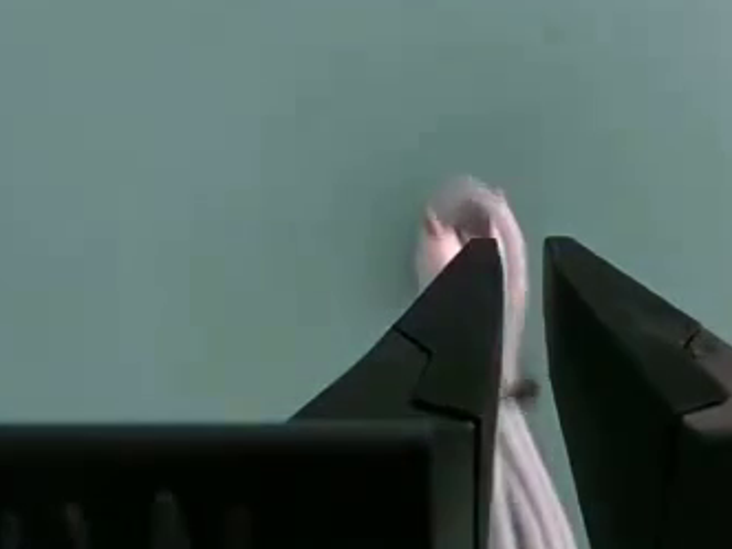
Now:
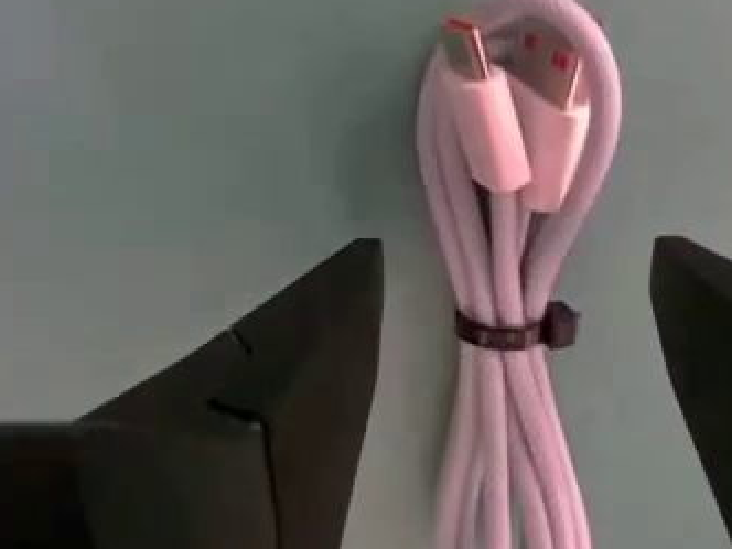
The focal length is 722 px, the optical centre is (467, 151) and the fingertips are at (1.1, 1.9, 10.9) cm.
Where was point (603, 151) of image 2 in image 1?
[517, 266]
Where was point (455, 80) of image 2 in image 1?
[431, 239]
